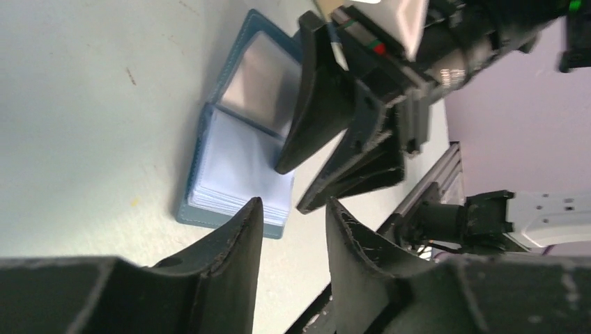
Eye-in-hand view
**Question:** Let me know the depth of point 119,42.
**Answer:** 171 mm

**Question:** Depth reading at point 360,234?
**Answer:** 95 mm

**Question:** Tell me if point 93,247 is farther away than point 242,201. Reply YES or NO.
**Answer:** NO

